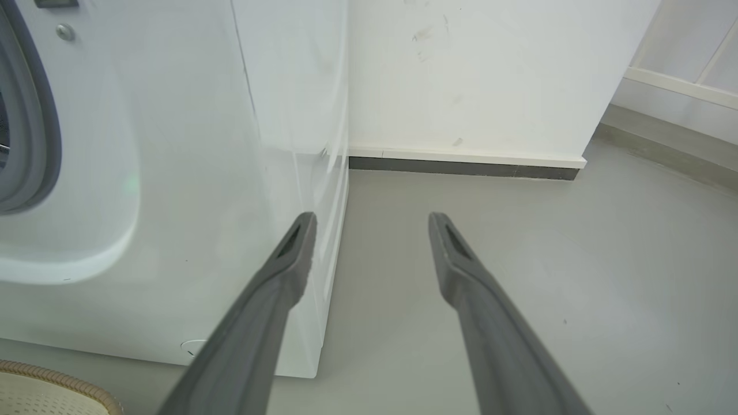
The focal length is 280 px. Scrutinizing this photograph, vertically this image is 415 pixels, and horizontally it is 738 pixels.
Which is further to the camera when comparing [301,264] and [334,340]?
[334,340]

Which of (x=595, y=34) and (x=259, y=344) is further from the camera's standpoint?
(x=595, y=34)

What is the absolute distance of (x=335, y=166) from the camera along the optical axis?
1.619 ft

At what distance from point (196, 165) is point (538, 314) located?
596 millimetres

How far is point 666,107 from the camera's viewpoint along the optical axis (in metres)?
1.055

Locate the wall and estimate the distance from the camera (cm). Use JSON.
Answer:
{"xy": [473, 74], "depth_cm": 67.9}

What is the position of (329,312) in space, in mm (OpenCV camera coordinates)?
(-69, 198, 517)

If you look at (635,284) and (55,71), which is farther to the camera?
(635,284)

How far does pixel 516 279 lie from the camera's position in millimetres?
581

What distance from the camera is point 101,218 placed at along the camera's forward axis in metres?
0.233

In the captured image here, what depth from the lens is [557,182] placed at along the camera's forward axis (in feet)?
2.759

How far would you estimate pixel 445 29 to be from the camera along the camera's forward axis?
24.70 inches

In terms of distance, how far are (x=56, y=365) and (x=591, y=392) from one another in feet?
2.747

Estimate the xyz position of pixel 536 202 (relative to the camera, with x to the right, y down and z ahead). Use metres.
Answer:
(0.466, -0.008, 0.772)

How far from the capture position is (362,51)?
0.672m

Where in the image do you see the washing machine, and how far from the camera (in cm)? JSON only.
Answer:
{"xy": [173, 173], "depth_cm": 17.2}

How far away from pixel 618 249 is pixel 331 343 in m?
0.689

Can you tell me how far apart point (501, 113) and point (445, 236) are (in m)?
0.753

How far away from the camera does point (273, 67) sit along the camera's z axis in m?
0.172
